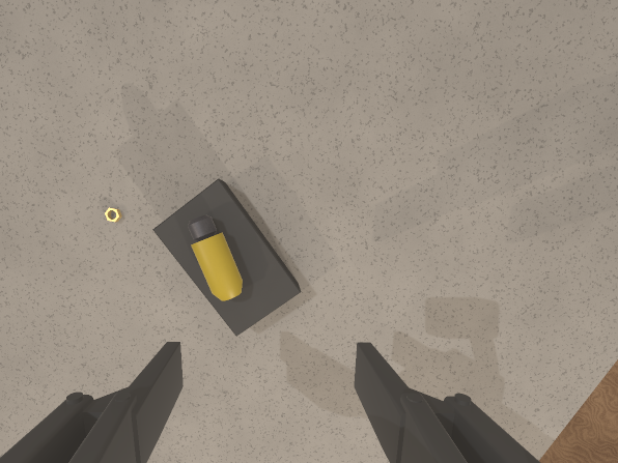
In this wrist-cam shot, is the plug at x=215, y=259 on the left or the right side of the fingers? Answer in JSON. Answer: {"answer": "left"}
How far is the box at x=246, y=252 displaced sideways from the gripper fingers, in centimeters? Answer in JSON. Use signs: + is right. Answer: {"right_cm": -1.5}
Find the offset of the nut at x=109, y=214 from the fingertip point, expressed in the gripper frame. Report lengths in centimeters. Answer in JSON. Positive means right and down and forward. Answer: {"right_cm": -12.1, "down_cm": -6.5, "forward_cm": 11.2}
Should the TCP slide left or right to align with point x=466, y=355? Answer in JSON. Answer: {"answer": "right"}
